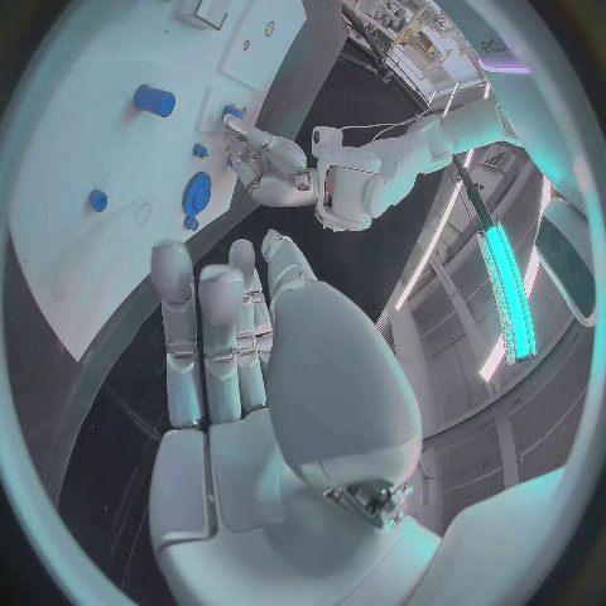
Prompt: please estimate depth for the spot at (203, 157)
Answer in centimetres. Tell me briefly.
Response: The depth at the spot at (203, 157) is 18.0 cm.

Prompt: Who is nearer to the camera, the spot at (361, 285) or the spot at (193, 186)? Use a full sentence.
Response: From the camera's viewpoint, the closer of the spot at (361, 285) and the spot at (193, 186) is the spot at (193, 186).

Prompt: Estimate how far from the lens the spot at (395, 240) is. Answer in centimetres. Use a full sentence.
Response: The camera sees the spot at (395, 240) at a depth of 112.8 cm.

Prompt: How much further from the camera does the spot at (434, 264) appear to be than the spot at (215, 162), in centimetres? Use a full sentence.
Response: Compared with the spot at (215, 162), the spot at (434, 264) is farther from the lens by 189.6 cm.

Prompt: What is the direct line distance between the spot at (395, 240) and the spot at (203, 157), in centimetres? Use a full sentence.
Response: Going straight from the spot at (395, 240) to the spot at (203, 157) covers 130.8 cm.

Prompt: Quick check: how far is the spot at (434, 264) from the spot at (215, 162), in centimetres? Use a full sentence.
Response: The spot at (215, 162) lies at a distance from the spot at (434, 264) of about 299.7 cm.

